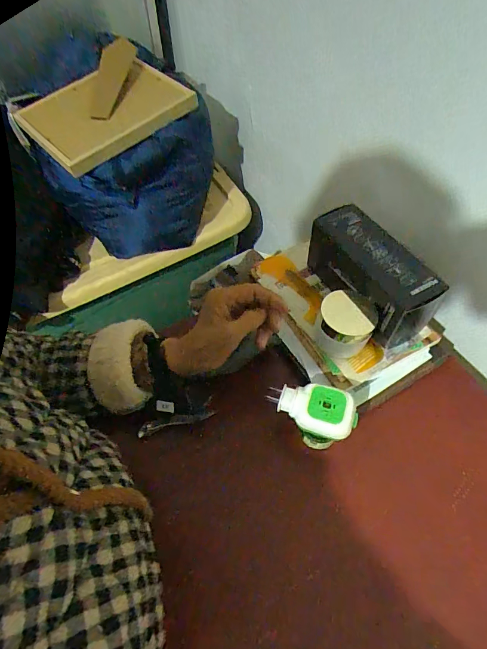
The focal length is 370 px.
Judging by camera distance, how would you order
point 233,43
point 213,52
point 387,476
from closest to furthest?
point 387,476 → point 233,43 → point 213,52

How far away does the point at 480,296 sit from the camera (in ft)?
1.671

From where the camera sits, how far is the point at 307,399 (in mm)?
385

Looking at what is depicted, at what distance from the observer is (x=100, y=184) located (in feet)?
2.332

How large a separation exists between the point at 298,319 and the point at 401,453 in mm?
205

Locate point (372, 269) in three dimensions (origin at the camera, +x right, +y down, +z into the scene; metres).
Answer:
(0.155, -0.066, 0.442)

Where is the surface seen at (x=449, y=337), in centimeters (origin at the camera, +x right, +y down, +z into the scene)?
(31.5, 2.0, 56.4)

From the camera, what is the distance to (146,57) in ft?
2.693

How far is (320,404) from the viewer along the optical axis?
0.383m

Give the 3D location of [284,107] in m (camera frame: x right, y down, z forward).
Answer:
(0.084, -0.447, 0.756)

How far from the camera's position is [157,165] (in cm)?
69.2

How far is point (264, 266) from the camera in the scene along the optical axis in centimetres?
54.1

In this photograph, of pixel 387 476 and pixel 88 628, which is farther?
pixel 387 476

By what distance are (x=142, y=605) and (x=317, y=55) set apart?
654mm

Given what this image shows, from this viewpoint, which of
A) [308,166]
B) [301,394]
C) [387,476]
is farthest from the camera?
[308,166]

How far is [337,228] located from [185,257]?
1.418 feet

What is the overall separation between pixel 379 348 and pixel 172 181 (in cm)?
50.2

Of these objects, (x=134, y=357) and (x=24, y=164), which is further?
(x=24, y=164)

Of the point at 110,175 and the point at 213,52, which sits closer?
the point at 110,175

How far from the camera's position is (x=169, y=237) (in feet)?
2.596

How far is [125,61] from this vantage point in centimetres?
74.5

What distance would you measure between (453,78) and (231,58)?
567mm

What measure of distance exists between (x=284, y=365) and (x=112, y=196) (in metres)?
0.501
